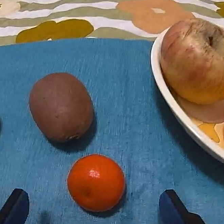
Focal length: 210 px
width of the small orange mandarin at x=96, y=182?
approx. 3.8 centimetres
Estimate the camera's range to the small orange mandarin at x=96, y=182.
approx. 12.0 centimetres
